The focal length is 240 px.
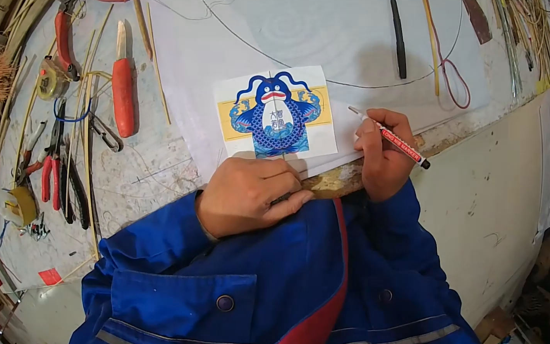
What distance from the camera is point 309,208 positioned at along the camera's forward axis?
11.74 inches

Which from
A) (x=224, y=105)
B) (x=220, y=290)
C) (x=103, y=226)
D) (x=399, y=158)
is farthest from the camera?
(x=103, y=226)

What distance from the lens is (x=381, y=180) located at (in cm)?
26.9

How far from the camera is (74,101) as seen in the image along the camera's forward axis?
26.4cm

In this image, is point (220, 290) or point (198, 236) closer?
point (220, 290)

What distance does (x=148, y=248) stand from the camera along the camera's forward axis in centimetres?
27.3

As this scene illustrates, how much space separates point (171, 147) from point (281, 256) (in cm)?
20.5

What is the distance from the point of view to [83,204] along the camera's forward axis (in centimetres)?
31.3

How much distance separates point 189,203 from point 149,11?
0.277m

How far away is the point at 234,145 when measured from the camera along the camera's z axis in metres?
0.313

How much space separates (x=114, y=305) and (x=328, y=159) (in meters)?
0.315

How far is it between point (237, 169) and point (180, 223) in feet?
0.323

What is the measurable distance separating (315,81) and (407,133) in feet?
0.448

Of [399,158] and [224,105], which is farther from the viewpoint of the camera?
[224,105]

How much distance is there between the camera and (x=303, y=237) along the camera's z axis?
0.813 feet

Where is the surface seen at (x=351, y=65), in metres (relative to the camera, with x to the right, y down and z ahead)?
(0.106, -0.147, 0.297)

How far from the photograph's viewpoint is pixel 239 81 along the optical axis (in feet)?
0.956

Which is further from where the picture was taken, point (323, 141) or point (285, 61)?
point (323, 141)

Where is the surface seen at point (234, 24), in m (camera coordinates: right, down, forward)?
(-0.052, -0.193, 0.269)

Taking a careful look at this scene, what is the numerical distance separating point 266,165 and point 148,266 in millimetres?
201

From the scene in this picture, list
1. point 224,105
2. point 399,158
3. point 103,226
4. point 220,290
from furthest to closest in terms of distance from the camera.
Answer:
1. point 103,226
2. point 224,105
3. point 399,158
4. point 220,290

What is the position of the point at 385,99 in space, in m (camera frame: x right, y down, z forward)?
(0.163, -0.106, 0.316)

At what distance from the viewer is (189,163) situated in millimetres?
316
